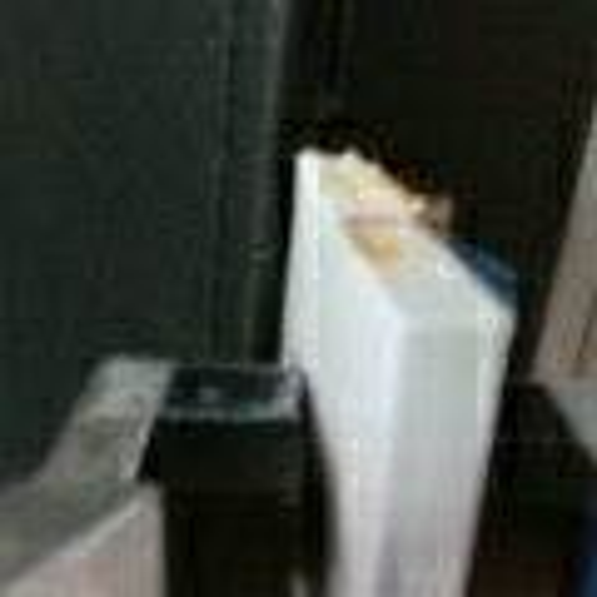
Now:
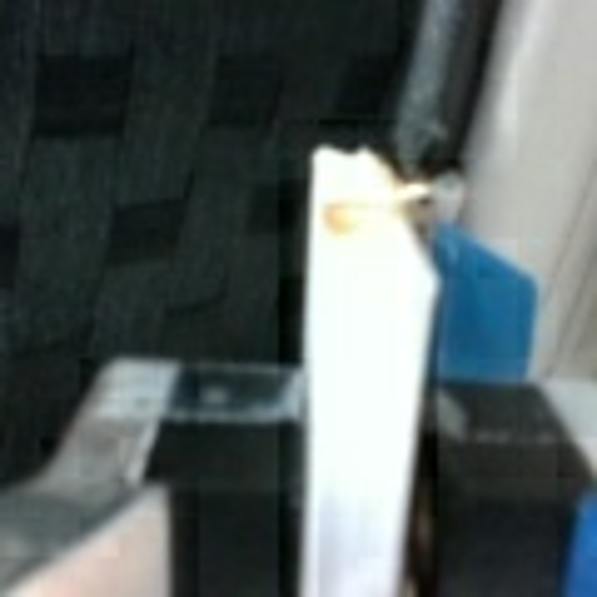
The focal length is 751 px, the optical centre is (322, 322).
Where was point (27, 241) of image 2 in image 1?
out of view
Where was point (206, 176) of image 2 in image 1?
out of view
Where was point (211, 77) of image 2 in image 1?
out of view
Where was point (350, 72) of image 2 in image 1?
out of view
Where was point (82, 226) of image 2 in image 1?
out of view
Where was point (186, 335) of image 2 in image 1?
out of view
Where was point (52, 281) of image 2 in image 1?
out of view
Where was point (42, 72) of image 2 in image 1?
out of view
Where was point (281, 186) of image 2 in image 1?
out of view
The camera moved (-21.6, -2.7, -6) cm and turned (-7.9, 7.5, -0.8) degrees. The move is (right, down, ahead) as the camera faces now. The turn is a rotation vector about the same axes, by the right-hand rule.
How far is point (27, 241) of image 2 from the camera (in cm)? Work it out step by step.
Same point in image 1: out of view, so can't triangulate
Depth ≈ 28.4 cm
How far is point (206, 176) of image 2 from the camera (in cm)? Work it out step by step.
Same point in image 1: out of view, so can't triangulate
Depth ≈ 32.6 cm
